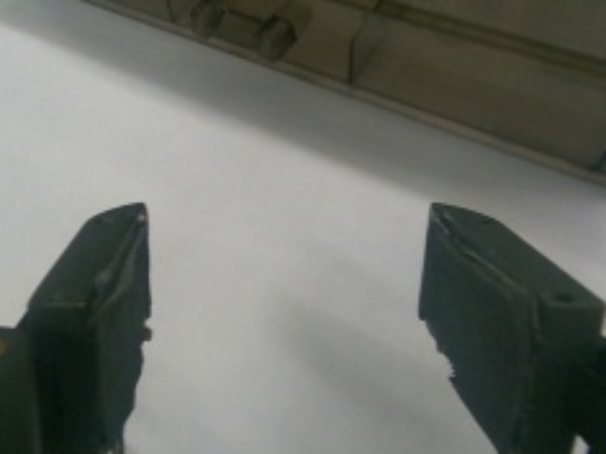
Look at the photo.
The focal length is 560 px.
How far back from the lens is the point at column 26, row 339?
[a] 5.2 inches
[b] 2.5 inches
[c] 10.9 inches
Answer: [b]
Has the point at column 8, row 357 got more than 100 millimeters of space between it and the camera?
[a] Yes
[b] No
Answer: [b]
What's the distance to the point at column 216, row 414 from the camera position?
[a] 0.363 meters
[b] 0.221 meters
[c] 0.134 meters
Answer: [c]
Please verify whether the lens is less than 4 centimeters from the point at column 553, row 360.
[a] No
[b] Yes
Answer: [a]
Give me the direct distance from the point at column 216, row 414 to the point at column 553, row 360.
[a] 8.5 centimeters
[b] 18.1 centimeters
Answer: [a]
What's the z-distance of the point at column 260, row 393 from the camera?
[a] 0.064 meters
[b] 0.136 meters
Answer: [b]
